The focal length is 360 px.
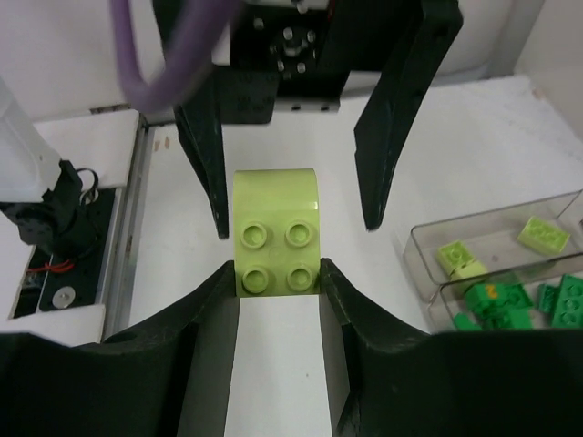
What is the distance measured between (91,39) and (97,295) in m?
0.426

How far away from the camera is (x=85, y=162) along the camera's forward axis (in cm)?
62.2

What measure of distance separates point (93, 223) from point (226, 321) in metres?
0.490

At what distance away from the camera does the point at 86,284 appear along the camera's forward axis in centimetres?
48.4

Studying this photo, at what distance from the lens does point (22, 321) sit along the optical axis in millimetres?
466

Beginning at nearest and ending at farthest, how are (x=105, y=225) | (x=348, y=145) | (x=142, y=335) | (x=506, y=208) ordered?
(x=142, y=335) → (x=506, y=208) → (x=105, y=225) → (x=348, y=145)

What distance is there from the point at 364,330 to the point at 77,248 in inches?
20.38

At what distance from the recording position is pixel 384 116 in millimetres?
204

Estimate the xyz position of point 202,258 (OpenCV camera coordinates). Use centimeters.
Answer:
(-12.5, 5.1, 49.9)

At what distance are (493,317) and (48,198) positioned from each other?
0.513m

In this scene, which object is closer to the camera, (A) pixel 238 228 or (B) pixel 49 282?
(A) pixel 238 228

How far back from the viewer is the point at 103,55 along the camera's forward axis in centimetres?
62.0

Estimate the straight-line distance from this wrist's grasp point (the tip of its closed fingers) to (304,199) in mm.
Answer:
32

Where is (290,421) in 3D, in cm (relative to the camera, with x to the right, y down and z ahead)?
(-0.3, 21.2, 37.9)

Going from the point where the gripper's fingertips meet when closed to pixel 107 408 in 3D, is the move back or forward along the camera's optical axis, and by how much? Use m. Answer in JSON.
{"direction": "back", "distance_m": 0.100}

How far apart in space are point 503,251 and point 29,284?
65.0 cm

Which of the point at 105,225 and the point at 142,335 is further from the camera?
the point at 105,225

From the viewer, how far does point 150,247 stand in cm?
51.6

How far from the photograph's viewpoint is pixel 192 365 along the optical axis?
3.01 inches

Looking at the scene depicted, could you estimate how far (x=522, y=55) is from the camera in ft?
2.177

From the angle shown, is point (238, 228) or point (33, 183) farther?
point (33, 183)

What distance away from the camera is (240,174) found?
14.3 cm

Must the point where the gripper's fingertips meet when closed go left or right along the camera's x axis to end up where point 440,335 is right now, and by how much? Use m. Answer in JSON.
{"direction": "right", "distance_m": 0.019}

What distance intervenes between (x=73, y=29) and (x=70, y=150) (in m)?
0.200

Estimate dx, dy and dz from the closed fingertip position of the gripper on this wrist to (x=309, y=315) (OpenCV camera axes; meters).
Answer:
(0.025, 0.096, 0.292)

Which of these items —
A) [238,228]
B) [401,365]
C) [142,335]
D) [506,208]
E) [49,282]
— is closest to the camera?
[401,365]

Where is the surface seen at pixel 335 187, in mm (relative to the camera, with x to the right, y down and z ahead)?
(65, -52, 550)
